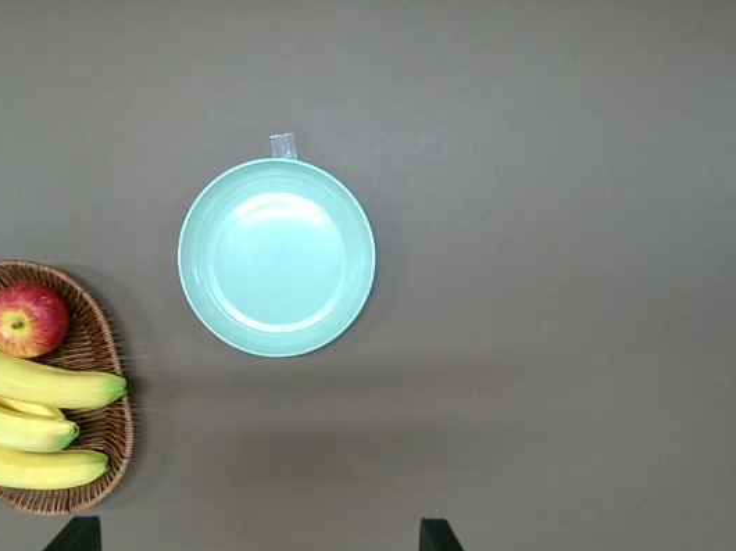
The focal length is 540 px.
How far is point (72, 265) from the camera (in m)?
0.58
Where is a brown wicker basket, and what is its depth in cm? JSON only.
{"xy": [89, 347], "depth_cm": 57.5}
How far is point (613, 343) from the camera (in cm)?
54.8
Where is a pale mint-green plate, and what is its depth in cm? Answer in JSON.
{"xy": [278, 243], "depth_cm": 55.3}
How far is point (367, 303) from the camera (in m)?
0.56
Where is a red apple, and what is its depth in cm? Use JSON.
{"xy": [28, 317], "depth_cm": 53.0}
